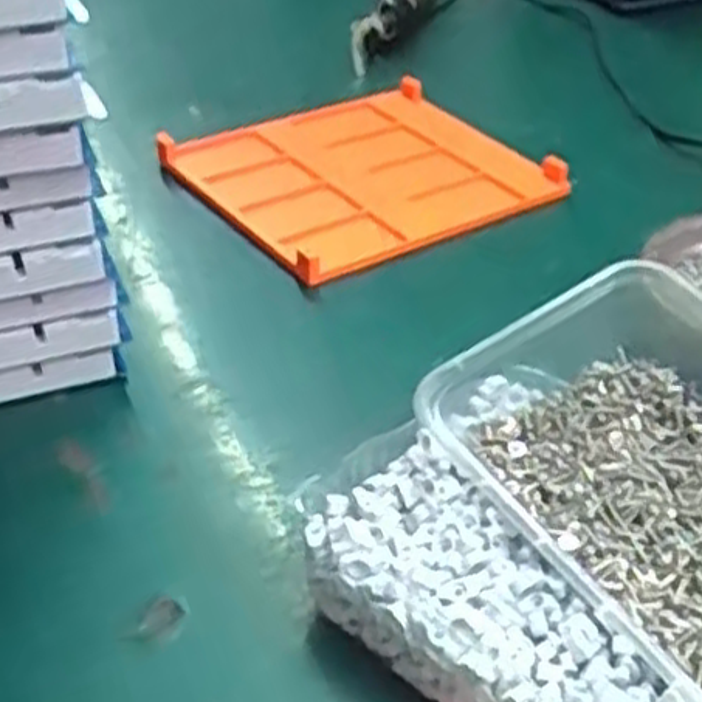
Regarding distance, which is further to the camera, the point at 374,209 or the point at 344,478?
the point at 374,209

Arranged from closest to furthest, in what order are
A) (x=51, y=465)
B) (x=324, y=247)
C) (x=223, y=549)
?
(x=223, y=549), (x=51, y=465), (x=324, y=247)

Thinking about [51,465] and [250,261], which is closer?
[51,465]

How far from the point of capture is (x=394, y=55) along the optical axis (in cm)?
81.6

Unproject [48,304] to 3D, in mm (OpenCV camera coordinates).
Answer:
(-126, -19, 445)

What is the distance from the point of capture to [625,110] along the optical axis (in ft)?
2.242

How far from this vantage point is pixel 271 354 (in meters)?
0.506

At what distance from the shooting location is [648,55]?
76.2cm

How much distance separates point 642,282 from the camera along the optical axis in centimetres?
38.3

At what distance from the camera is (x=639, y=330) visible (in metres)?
0.389

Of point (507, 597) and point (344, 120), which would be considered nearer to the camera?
point (507, 597)

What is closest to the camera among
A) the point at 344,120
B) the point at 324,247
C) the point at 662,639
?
the point at 662,639

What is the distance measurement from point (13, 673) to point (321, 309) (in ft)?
0.822

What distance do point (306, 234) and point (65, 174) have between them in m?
0.185

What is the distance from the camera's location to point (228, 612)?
0.378m

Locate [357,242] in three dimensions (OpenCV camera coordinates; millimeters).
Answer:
(3, -59, 573)

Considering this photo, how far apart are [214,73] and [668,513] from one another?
0.749 meters

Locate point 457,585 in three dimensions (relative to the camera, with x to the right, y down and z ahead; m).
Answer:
(0.035, 0.077, 0.340)

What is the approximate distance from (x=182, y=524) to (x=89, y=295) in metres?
0.110

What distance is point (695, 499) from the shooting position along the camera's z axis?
0.354m

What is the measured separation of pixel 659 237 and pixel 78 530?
320mm

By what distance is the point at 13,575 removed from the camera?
1.280 feet

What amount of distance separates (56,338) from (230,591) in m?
0.145
